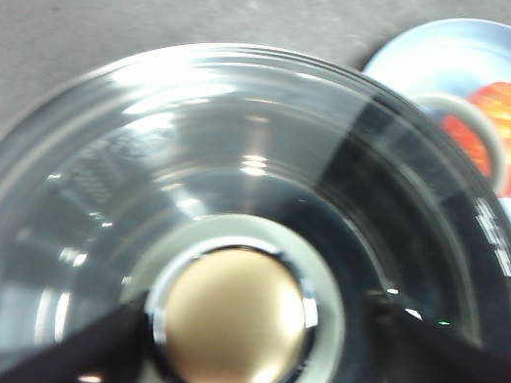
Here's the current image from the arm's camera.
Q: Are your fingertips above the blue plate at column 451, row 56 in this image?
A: no
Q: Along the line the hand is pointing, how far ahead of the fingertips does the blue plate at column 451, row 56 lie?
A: 27.4 cm
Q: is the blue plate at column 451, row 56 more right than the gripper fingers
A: yes
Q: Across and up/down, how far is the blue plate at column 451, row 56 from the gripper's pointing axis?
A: 15.7 cm right; 6.5 cm up
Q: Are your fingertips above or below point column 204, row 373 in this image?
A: above
